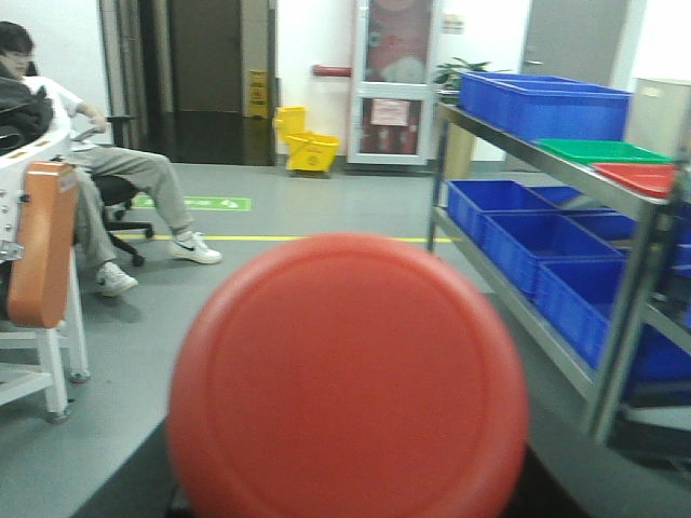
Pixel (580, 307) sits 59 in from the camera.
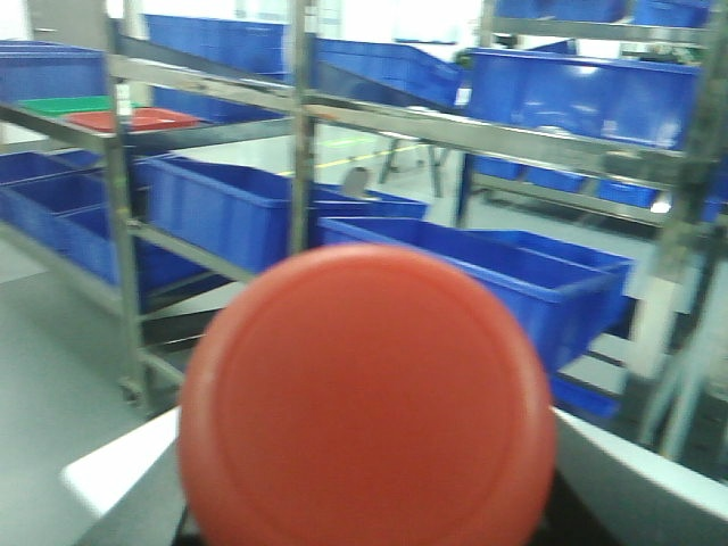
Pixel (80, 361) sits 82 in from the camera.
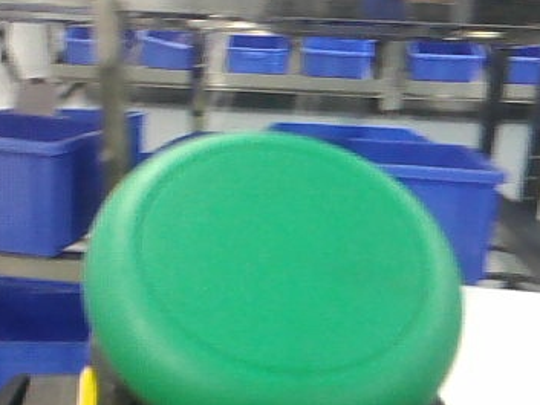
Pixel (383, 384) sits 3 in from the camera.
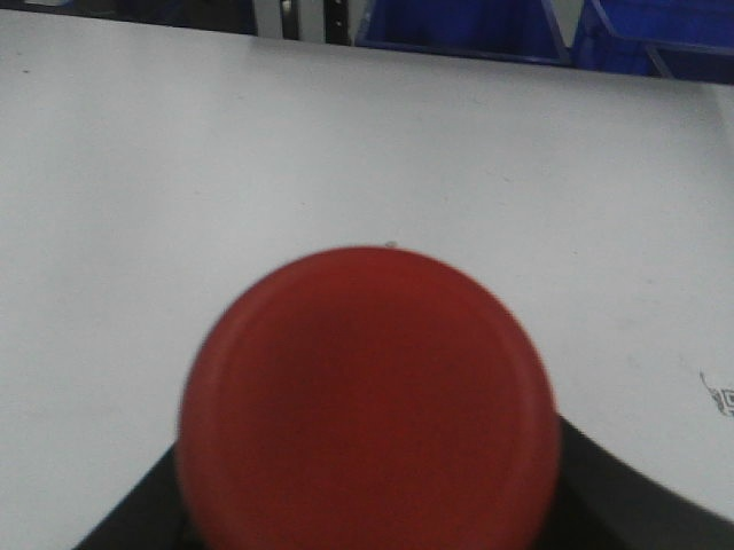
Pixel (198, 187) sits 12 in from the camera.
